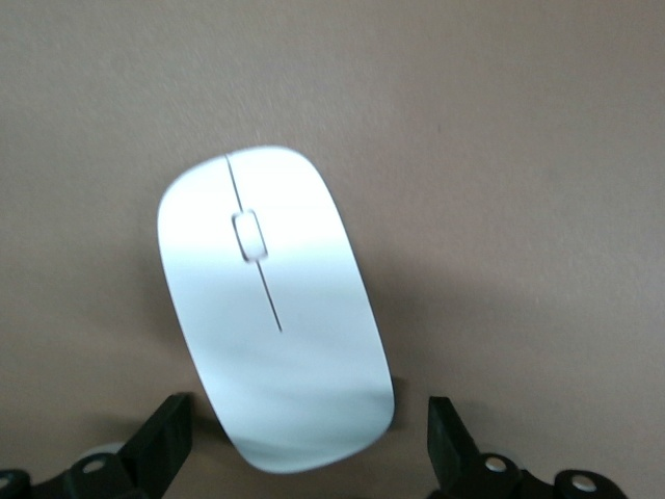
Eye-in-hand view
<question>will need to grip the white oval mouse seen at [273, 309], how wide is it</question>
<answer>I'd estimate 6.4 cm.</answer>
<question>Please, the length of the white oval mouse seen at [273, 309]?</question>
<answer>It's about 11.6 cm long.</answer>
